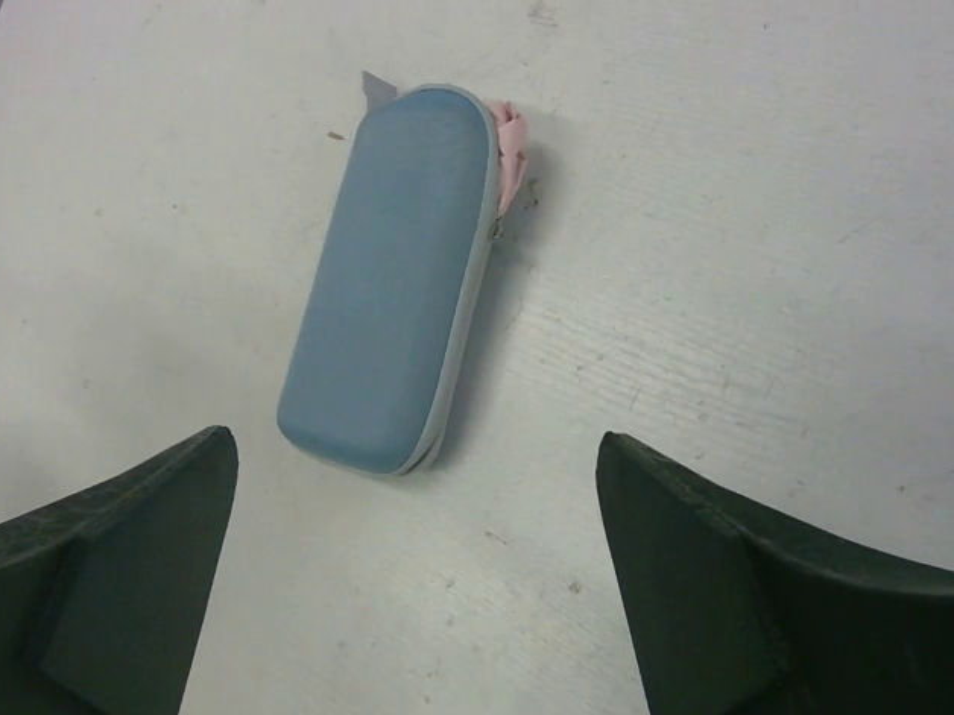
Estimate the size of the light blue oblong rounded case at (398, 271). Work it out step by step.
Real size: about 17.4 cm
Endpoints: (348, 467), (446, 87)
Size in pixels = sqrt((446 - 348)^2 + (467 - 87)^2) = 392 px
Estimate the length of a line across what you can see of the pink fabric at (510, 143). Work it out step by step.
Real size: about 4.1 cm
Endpoints: (506, 102), (515, 194)
Size in pixels = sqrt((515 - 506)^2 + (194 - 102)^2) = 92 px
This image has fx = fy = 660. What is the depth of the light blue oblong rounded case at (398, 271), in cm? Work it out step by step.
Distance = focal length * real size / size in pixels = 660 * 17.4 / 392 = 29.3 cm
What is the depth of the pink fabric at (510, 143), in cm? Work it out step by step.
Distance = focal length * real size / size in pixels = 660 * 4.1 / 92 = 29.4 cm
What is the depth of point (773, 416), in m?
0.264
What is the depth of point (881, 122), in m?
0.265
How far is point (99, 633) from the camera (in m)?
0.087
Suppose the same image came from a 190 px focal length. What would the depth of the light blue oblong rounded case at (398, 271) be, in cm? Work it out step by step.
Distance = focal length * real size / size in pixels = 190 * 17.4 / 392 = 8.4 cm
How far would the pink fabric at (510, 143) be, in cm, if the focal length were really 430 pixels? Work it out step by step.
Distance = focal length * real size / size in pixels = 430 * 4.1 / 92 = 19.2 cm
